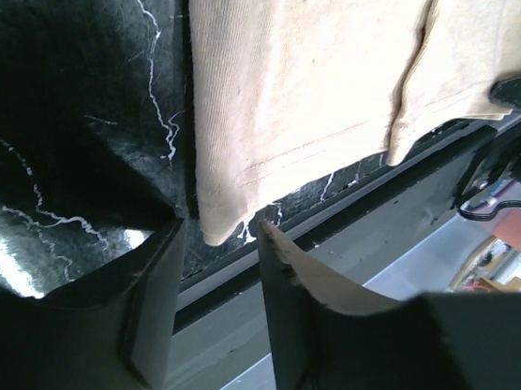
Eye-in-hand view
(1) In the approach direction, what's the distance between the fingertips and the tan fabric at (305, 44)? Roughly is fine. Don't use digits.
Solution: thirty-seven millimetres
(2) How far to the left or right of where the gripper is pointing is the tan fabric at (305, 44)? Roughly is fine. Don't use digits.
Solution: thirty-one millimetres right
